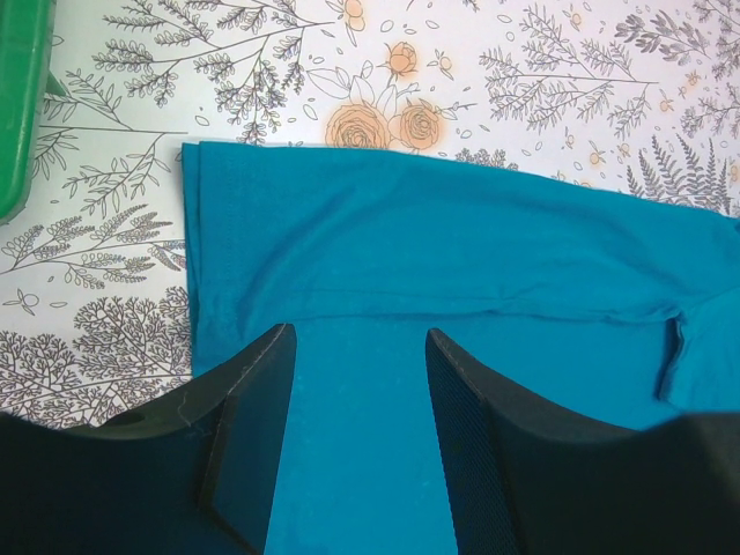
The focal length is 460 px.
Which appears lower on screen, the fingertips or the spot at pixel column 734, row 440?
the spot at pixel column 734, row 440
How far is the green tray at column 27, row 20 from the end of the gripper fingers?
14.7 centimeters
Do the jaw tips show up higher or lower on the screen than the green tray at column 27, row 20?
lower
